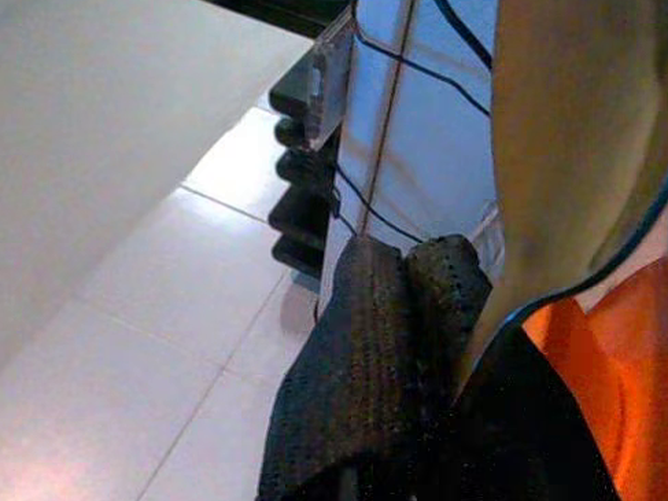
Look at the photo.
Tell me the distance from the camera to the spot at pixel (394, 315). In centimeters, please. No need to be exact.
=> 7 cm
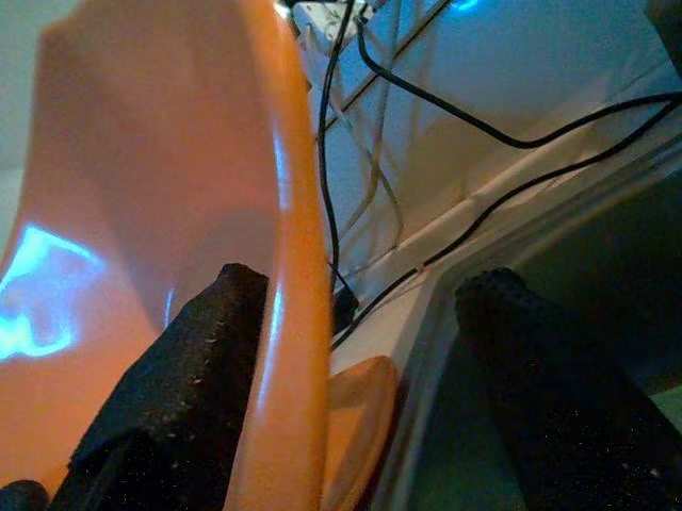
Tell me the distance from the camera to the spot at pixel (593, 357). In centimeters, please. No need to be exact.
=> 7 cm
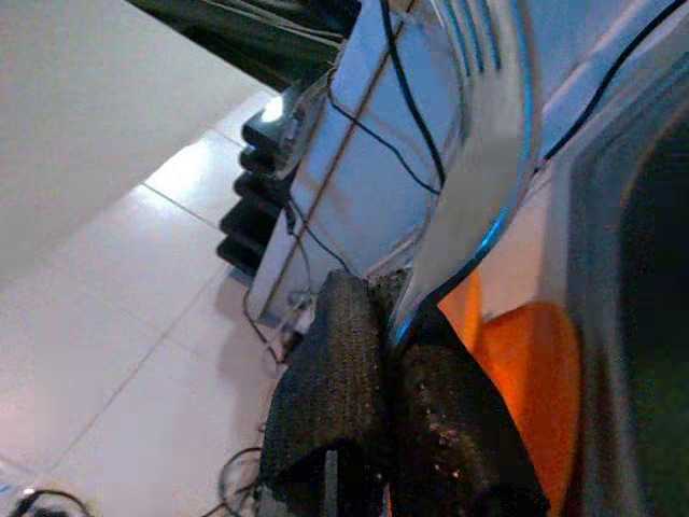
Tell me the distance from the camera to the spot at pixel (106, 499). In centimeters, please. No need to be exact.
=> 65 cm
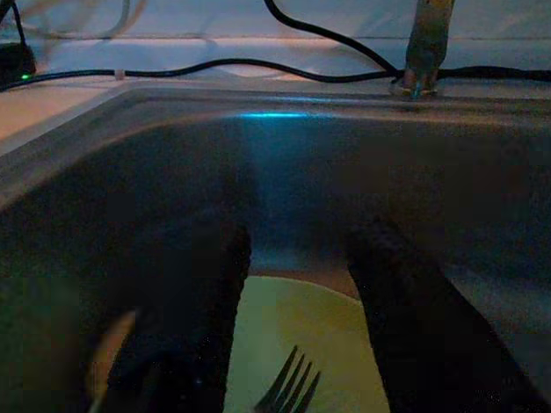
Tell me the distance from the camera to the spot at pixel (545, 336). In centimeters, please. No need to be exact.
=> 30 cm
